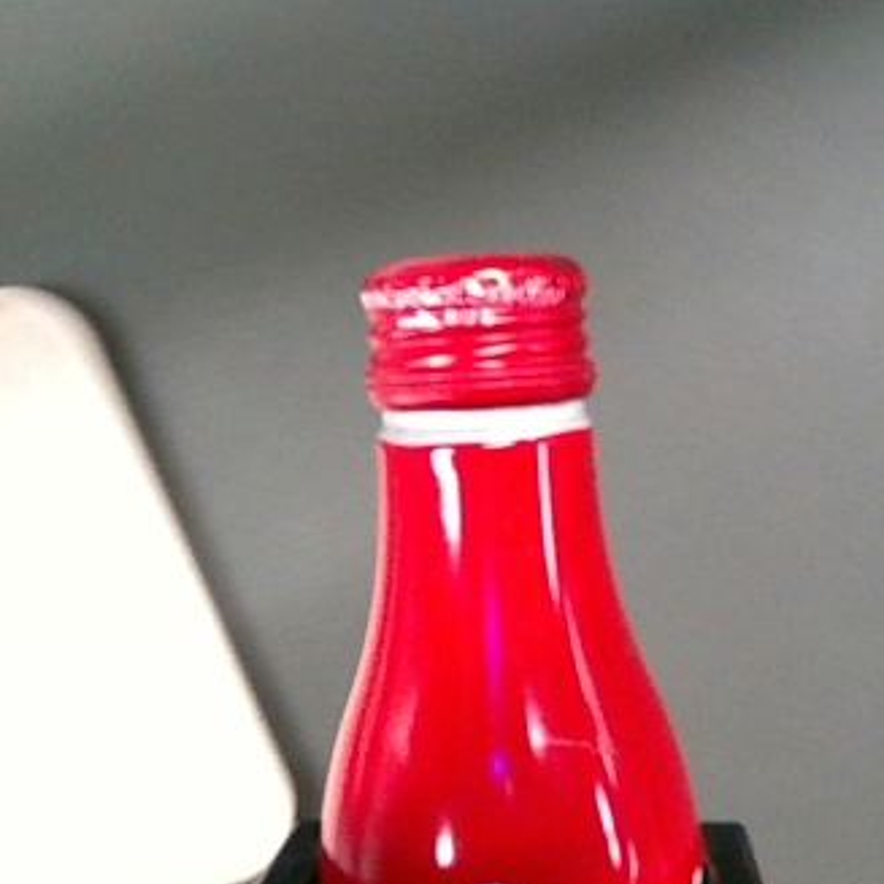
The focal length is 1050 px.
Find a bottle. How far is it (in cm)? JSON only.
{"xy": [509, 823], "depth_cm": 11.3}
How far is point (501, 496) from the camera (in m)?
0.114
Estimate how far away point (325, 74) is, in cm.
41.5
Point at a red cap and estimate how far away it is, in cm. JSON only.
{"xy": [466, 331], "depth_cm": 11.2}
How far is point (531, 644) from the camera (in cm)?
11.5
